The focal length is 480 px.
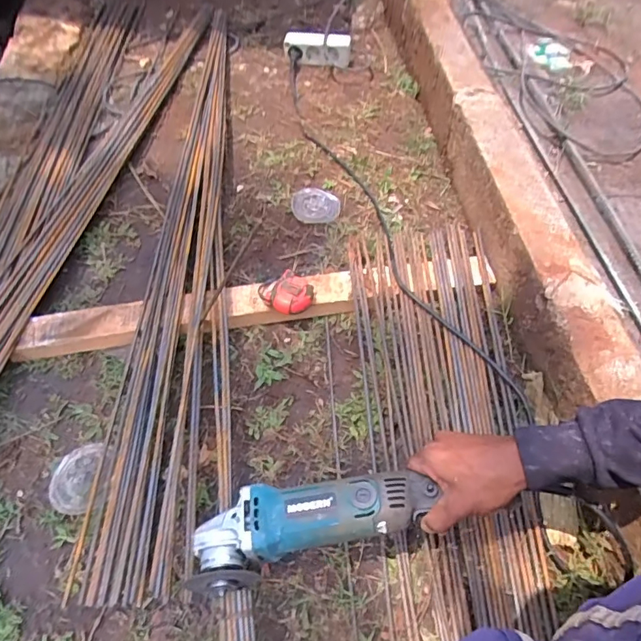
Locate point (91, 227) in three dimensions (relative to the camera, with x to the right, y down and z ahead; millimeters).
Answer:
(-414, -168, 872)

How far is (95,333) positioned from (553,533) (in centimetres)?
66.4

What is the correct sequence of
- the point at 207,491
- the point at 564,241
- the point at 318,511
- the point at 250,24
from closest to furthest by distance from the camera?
1. the point at 318,511
2. the point at 207,491
3. the point at 564,241
4. the point at 250,24

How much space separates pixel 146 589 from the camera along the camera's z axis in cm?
52.7

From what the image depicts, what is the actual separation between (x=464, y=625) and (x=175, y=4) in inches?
61.34

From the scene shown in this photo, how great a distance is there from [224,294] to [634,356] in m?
0.55

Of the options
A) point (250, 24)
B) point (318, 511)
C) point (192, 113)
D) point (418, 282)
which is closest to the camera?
point (318, 511)

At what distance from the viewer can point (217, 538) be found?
46.2cm

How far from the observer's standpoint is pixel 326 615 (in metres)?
0.53

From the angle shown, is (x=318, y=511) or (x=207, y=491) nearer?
(x=318, y=511)

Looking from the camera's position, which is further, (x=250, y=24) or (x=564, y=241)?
(x=250, y=24)

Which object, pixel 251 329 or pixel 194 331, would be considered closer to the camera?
pixel 194 331

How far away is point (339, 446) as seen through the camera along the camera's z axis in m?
0.64

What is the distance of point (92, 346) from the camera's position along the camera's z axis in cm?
72.4

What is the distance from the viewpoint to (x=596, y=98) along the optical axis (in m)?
1.00

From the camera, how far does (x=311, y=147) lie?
976 millimetres

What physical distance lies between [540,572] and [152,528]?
0.45 metres

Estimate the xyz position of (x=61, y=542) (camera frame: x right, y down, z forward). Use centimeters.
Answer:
(-31.5, 27.0, 58.7)

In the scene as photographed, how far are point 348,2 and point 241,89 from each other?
17.14 inches

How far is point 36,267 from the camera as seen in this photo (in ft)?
2.52

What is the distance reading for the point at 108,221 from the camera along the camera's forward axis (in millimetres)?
880

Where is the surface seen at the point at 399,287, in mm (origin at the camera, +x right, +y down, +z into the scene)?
(120, -50, 734)

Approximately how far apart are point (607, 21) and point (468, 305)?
0.97 meters
